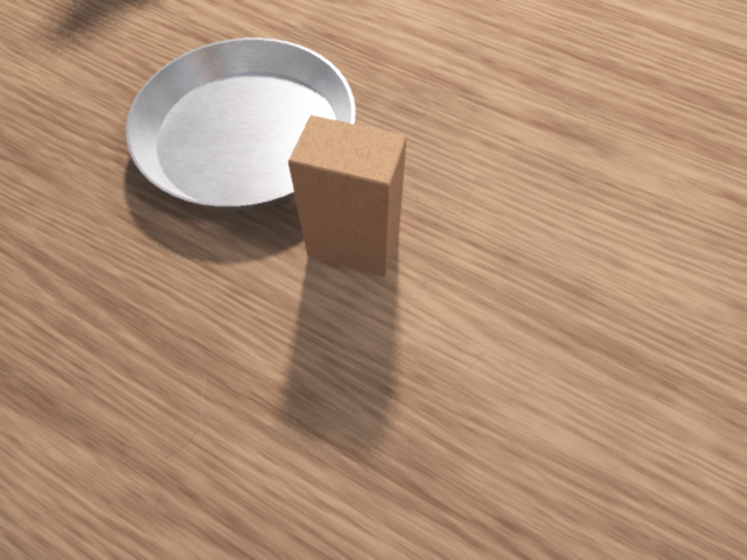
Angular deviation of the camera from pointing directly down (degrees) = 28
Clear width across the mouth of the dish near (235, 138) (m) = 0.140
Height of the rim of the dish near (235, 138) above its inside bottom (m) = 0.018
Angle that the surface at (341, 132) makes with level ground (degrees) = 0
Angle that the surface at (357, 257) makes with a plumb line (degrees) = 0
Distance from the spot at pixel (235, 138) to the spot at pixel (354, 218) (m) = 0.136
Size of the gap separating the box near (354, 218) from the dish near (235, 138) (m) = 0.010
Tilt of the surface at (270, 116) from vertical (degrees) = 90
